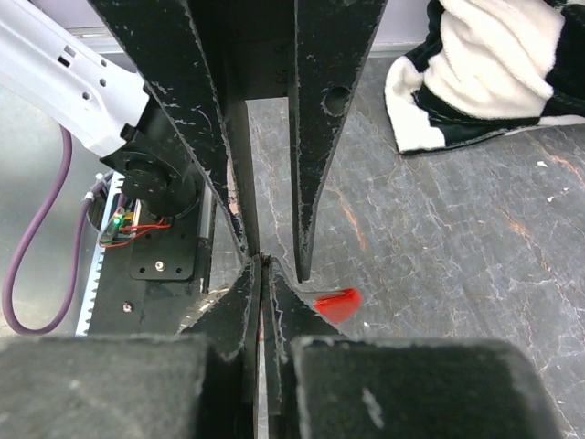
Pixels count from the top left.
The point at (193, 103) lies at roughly 11 centimeters from the camera.
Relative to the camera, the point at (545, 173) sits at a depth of 47 centimeters.
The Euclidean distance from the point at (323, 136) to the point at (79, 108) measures 25 centimeters.
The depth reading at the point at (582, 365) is 38 centimeters.
